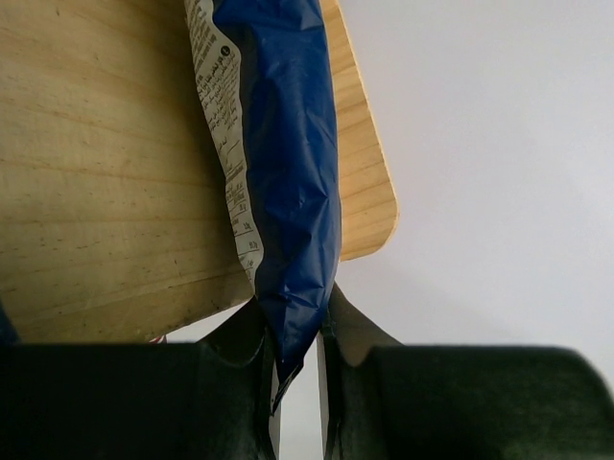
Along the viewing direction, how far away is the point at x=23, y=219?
The point at x=23, y=219 sits about 8.4 centimetres away.
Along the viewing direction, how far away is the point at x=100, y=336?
The point at x=100, y=336 sits about 9.4 centimetres away.
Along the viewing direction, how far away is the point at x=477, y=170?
The point at x=477, y=170 sits about 36.6 centimetres away.
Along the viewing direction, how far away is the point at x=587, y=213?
The point at x=587, y=213 sits about 36.3 centimetres away.
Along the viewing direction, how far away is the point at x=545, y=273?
The point at x=545, y=273 sits about 40.0 centimetres away.
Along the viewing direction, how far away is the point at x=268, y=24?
The point at x=268, y=24 sits about 10.2 centimetres away.
